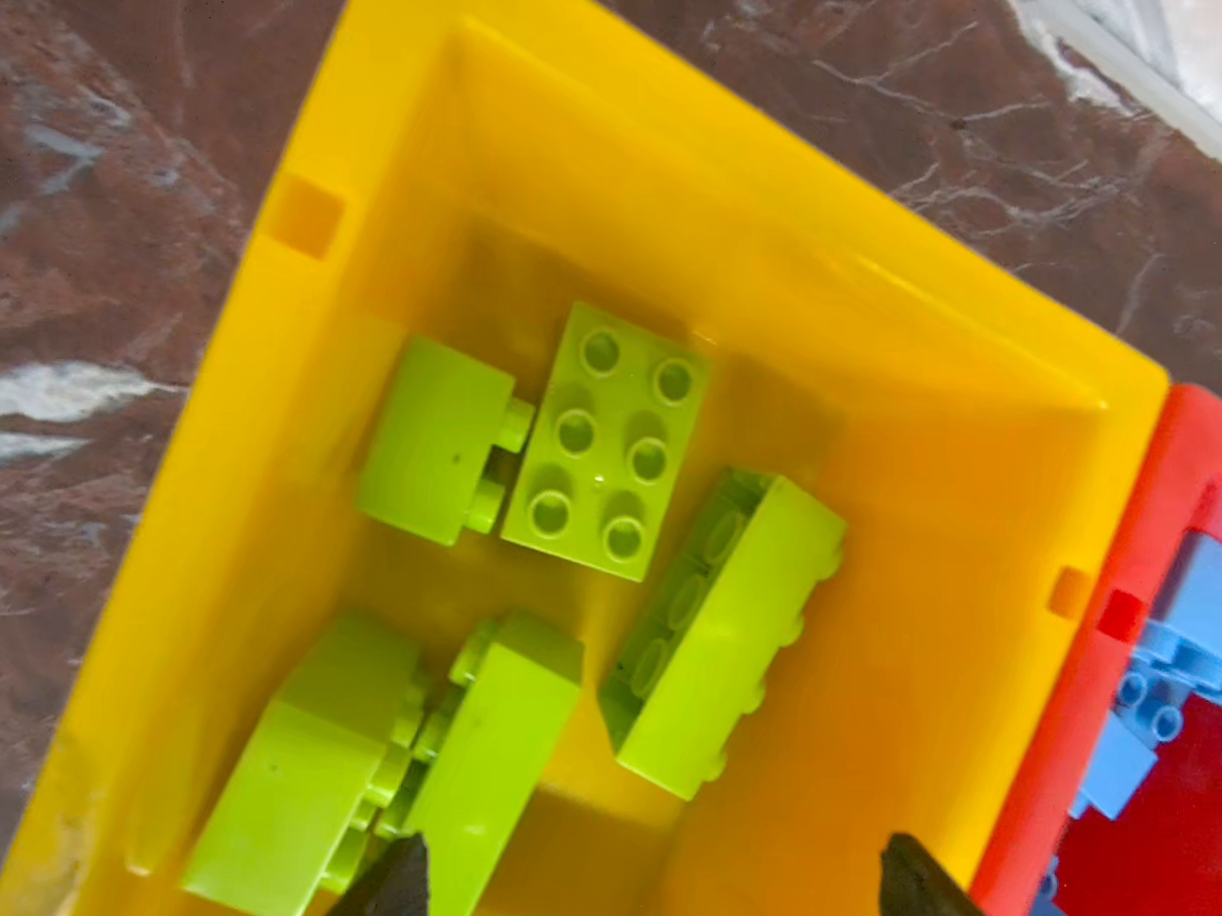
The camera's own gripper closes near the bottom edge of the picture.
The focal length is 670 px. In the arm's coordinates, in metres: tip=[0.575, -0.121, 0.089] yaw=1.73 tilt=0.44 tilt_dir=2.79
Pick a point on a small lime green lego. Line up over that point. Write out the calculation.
Small lime green lego: at (718, 620)
Going straight down, the gripper lands at: (592, 726)
Gap right in the picture ≈ 0.025 m
Gap up in the picture ≈ 0.023 m
Picture right, in the arm's axes = (cos(yaw), sin(yaw)) = (cos(1.73), sin(1.73)) = (-0.159, 0.987)
Picture up, in the arm's axes = (-sin(yaw), cos(yaw)) = (-0.987, -0.159)
Move = gap right * picture right + gap up * picture up = 0.025 * (-0.159, 0.987) + 0.023 * (-0.987, -0.159) = (-0.027, 0.021) m
Target = tip + move = (0.575, -0.121) + (-0.027, 0.021) = (0.548, -0.100) m
Length of the move = sqrt((-0.027)^2 + 0.021^2) = 0.034 m
Lined up before the move (within 0.02 m)? 0.034 >= 0.02, so no
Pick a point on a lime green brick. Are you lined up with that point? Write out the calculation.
Lime green brick: at (453, 410)
Going straight down, the gripper lands at: (592, 726)
Gap right in the picture ≈ -0.026 m
Gap up in the picture ≈ 0.064 m
Picture right, in the arm's axes = (cos(yaw), sin(yaw)) = (cos(1.73), sin(1.73)) = (-0.159, 0.987)
Picture up, in the arm's axes = (-sin(yaw), cos(yaw)) = (-0.987, -0.159)
Move = gap right * picture right + gap up * picture up = -0.026 * (-0.159, 0.987) + 0.064 * (-0.987, -0.159) = (-0.059, -0.036) m
Target = tip + move = (0.575, -0.121) + (-0.059, -0.036) = (0.516, -0.157) m
Length of the move = sqrt((-0.059)^2 + (-0.036)^2) = 0.069 m
Lined up (within 0.02 m)? 0.069 >= 0.02, so no
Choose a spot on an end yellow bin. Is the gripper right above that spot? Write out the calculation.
End yellow bin: at (473, 79)
Going straight down, the gripper lands at: (592, 726)
Gap right in the picture ≈ -0.020 m
Gap up in the picture ≈ 0.100 m
Picture right, in the arm's axes = (cos(yaw), sin(yaw)) = (cos(1.73), sin(1.73)) = (-0.159, 0.987)
Picture up, in the arm's axes = (-sin(yaw), cos(yaw)) = (-0.987, -0.159)
Move = gap right * picture right + gap up * picture up = -0.020 * (-0.159, 0.987) + 0.100 * (-0.987, -0.159) = (-0.096, -0.036) m
Target = tip + move = (0.575, -0.121) + (-0.096, -0.036) = (0.479, -0.157) m
Length of the move = sqrt((-0.096)^2 + (-0.036)^2) = 0.103 m
Lined up (within 0.02 m)? 0.103 >= 0.02, so no
